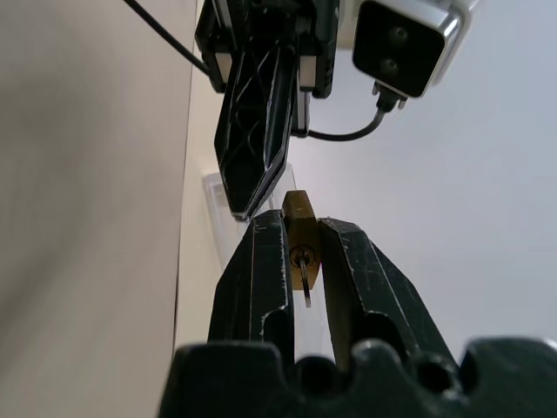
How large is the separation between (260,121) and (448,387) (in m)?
0.095

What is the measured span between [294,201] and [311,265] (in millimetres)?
24

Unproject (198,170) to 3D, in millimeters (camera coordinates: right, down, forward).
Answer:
(-101, -52, 460)

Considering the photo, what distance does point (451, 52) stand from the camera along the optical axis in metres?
0.142

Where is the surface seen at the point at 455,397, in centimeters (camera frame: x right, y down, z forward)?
(2.6, 2.7, 4.8)

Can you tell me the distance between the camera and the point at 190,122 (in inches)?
19.58

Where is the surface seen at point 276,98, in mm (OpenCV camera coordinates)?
(1, -40, 126)

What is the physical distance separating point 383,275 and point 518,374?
27 millimetres

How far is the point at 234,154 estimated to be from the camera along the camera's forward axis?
0.120 m

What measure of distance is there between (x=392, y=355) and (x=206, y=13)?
140 millimetres

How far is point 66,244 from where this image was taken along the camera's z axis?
0.705 feet

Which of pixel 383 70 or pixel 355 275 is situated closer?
pixel 355 275

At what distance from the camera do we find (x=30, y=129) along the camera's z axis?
198mm

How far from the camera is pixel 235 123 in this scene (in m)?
0.122

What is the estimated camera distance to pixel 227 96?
5.00 inches

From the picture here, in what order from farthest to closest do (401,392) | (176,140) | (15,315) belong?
(176,140), (15,315), (401,392)

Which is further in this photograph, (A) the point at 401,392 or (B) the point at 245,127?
(B) the point at 245,127

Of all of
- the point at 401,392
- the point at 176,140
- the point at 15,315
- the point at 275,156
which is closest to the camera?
the point at 401,392

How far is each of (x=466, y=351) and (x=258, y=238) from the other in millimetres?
46

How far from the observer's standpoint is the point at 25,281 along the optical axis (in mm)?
182

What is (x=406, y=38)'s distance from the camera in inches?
5.42

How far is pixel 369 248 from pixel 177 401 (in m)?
0.049
